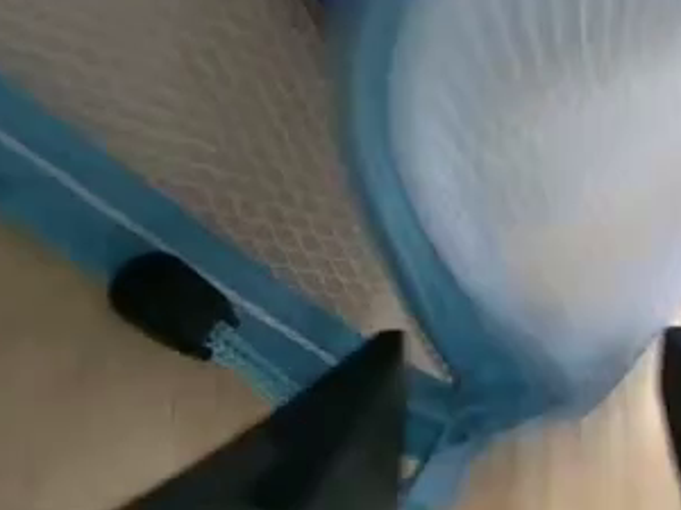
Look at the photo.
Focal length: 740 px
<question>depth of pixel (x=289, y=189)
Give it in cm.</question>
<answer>13.7</answer>
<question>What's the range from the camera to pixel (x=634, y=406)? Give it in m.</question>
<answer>0.180</answer>
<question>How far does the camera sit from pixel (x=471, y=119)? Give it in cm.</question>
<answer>9.7</answer>
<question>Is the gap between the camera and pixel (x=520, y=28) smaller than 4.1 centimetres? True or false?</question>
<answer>false</answer>
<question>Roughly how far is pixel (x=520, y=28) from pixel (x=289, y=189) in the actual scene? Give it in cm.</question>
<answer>5.7</answer>
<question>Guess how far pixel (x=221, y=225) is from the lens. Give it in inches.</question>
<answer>5.2</answer>
